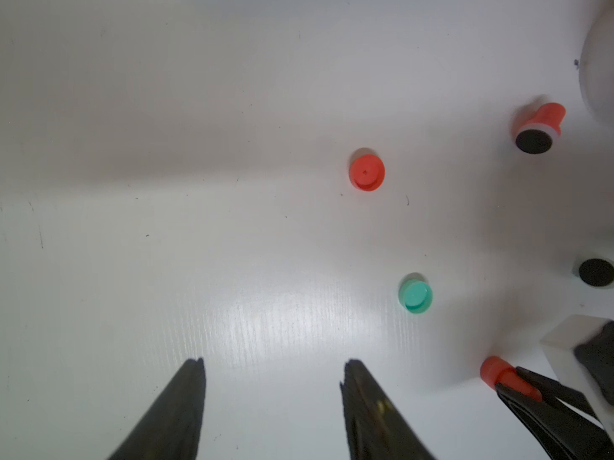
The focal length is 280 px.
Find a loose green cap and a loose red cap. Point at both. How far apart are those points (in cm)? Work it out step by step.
Loose green cap: at (415, 295), depth ≈ 23.7 cm
Loose red cap: at (367, 173), depth ≈ 21.9 cm
Offset in the image plane ≈ 10.5 cm
Depth offset = 23.7 − 21.9 = 1.8 cm
Total distance = √(offset in the image plane² + depth offset²) = √(10.5² + 1.8²) = 10.7 cm
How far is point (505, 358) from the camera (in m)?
0.26
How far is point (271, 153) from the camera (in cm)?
20.9
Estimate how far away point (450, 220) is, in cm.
23.6
